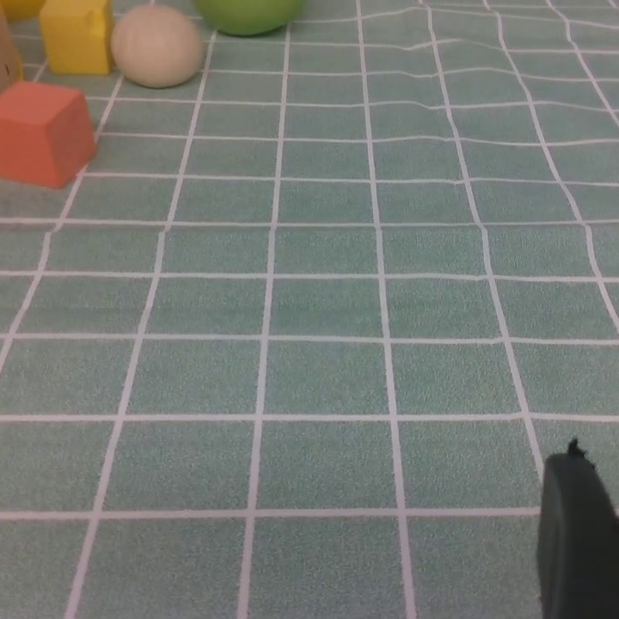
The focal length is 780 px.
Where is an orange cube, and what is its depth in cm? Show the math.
Position in the image: (34, 121)
Edge pixels: (29, 182), (45, 84)
Span in the image = sqrt((45 - 29)^2 + (182 - 84)^2) = 99 px
Actual span: about 4.9 cm
Distance = focal length * actual span / span in the image = 780 * 4.9 / 99 = 38.6 cm
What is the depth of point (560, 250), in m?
0.33
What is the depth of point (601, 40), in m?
0.50
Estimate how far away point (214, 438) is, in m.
0.26
